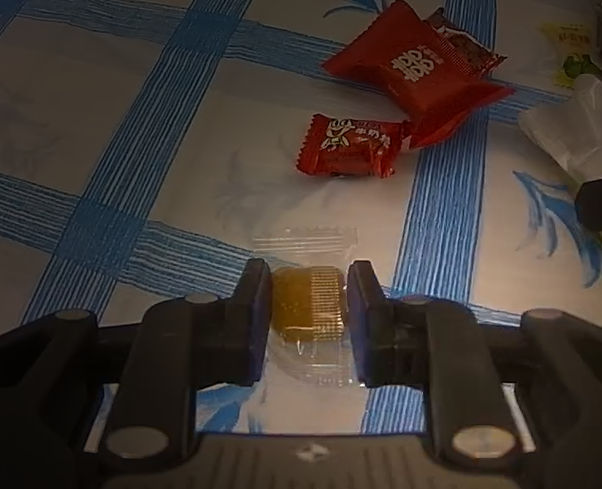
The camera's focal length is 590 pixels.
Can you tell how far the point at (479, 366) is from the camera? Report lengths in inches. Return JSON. {"estimate_in": 3.2}
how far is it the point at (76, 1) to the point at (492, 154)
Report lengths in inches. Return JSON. {"estimate_in": 8.5}
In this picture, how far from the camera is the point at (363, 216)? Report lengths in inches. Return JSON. {"estimate_in": 8.6}
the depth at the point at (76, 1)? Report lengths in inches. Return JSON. {"estimate_in": 10.6}
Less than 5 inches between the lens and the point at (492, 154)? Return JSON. {"estimate": false}
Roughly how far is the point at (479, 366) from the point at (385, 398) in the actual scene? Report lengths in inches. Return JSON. {"estimate_in": 4.4}
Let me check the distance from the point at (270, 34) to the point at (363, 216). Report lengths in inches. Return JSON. {"estimate_in": 4.1}
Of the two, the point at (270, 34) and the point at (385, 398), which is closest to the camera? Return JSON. {"estimate": "point at (385, 398)"}
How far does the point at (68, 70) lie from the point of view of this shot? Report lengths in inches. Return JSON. {"estimate_in": 9.7}
